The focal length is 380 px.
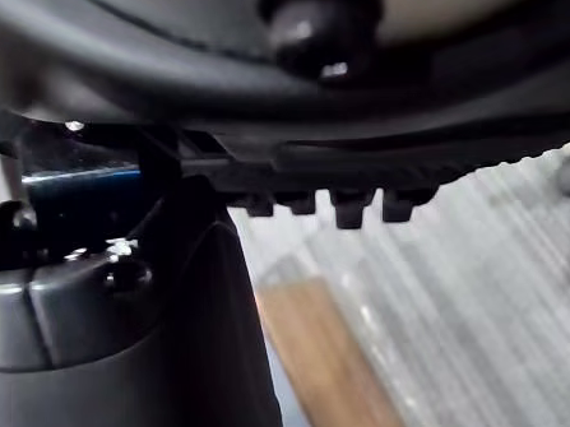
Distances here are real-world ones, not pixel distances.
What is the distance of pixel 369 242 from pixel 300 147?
72.2cm

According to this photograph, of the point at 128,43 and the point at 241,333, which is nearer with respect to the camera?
the point at 128,43

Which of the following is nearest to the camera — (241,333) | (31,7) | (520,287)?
(31,7)

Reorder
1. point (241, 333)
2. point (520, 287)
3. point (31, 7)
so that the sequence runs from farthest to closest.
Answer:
point (520, 287) → point (241, 333) → point (31, 7)

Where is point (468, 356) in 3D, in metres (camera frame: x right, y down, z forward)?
(0.314, 0.244, 0.640)

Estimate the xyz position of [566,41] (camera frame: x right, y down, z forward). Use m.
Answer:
(0.037, -0.022, 0.052)

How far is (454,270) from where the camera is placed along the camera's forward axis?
26.31 inches

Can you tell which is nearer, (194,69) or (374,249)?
(194,69)

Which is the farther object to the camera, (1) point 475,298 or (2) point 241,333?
(1) point 475,298

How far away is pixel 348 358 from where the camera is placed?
0.707m

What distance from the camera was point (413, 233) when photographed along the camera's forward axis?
2.343ft

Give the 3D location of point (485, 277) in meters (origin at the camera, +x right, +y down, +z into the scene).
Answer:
(0.336, 0.108, 0.639)

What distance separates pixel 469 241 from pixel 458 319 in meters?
0.136

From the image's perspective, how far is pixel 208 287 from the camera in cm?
6.2

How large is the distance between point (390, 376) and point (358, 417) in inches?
4.21

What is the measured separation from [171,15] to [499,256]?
696 millimetres

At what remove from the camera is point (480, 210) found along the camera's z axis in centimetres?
65.9

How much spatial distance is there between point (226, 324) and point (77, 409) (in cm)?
2.5

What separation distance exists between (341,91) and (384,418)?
0.751m

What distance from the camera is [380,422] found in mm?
660

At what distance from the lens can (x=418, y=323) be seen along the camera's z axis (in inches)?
27.28

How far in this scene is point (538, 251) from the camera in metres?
0.601

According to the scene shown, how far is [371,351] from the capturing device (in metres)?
0.738
